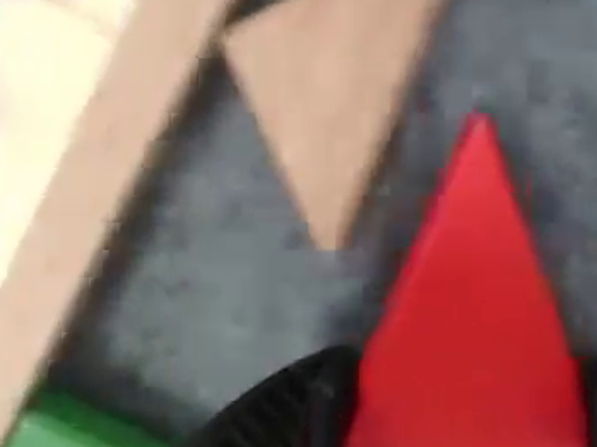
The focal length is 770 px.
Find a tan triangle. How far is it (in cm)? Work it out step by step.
Location: (334, 77)
Opposite edges: (243, 19), (407, 88)
Span in the image = √((407 - 243)² + (88 - 19)²) = 178 px
Actual span ≈ 2.2 cm
Depth = focal length · actual span / span in the image = 770 · 2.2 / 178 = 9.5 cm
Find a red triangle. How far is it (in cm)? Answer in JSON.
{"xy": [471, 268], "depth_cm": 10.6}
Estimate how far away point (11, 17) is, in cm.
10.1
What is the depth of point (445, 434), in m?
0.114
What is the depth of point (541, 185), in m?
0.111
